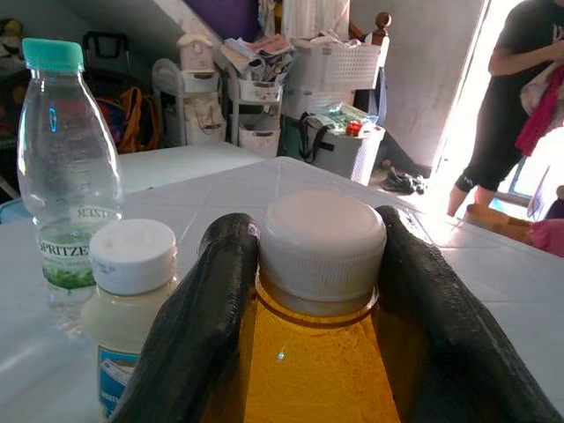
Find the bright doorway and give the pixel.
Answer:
[477, 92]

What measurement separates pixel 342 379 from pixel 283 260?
3.2cm

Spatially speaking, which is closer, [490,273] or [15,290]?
[15,290]

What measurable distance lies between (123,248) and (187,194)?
394 mm

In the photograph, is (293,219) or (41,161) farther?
(41,161)

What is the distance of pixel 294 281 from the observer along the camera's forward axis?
0.242ft

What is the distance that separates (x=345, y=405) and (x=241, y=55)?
156.4 cm

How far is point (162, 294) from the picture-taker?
17.0 centimetres

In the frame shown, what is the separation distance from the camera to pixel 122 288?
161mm

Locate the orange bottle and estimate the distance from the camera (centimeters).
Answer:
[322, 352], 7.9 centimeters

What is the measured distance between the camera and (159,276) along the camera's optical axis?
0.164m

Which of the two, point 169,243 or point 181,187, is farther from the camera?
point 181,187

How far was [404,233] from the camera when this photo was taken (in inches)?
3.22

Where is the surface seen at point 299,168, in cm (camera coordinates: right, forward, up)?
(3.5, 72.4, 7.9)

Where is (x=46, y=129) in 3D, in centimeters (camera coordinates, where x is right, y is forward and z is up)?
(-14.6, 22.0, 4.8)

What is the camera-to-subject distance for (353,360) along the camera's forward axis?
0.080 metres

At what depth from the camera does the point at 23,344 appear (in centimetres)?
27.4

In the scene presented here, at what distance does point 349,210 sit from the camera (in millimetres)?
83

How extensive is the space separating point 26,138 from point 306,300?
0.230m
